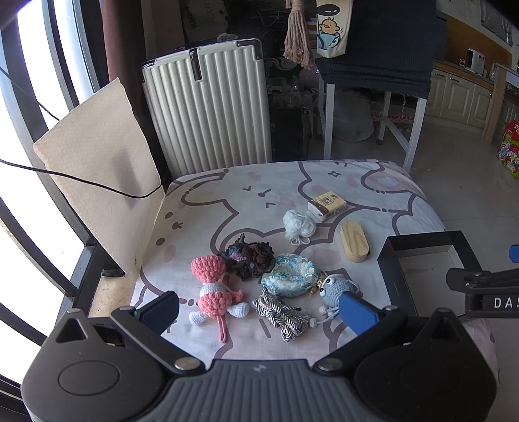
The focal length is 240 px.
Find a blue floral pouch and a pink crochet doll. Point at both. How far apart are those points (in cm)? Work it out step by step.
Blue floral pouch: pixel (292, 276), depth ~ 40.6 cm
Pink crochet doll: pixel (217, 299), depth ~ 37.1 cm
Difference in the image plane ~ 12.8 cm
Depth difference = 40.6 - 37.1 = 3.5 cm
Straight-line distance = sqrt(difference in the image plane**2 + depth difference**2) = sqrt(12.8**2 + 3.5**2) = 13.3 cm
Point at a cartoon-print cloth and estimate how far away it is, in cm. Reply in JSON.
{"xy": [206, 210], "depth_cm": 59.1}
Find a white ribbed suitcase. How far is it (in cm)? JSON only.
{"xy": [206, 94], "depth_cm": 56.6}
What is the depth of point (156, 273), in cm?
48.1
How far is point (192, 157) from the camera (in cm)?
71.9
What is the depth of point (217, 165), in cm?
74.1
